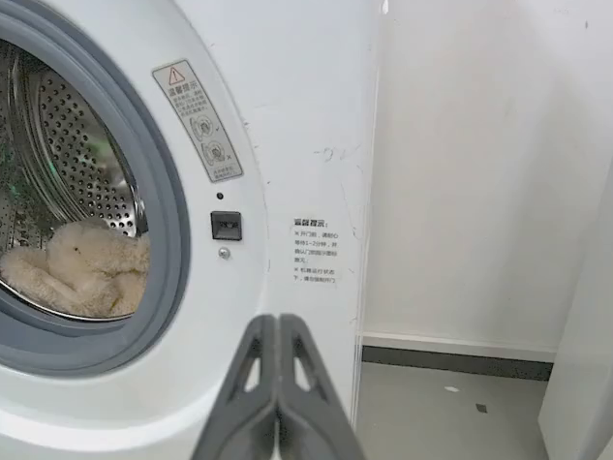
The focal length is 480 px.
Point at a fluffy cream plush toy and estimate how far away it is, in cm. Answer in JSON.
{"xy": [82, 275], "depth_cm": 58.6}
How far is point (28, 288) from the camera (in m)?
0.567
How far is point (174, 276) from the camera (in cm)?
39.0
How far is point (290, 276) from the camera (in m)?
0.345
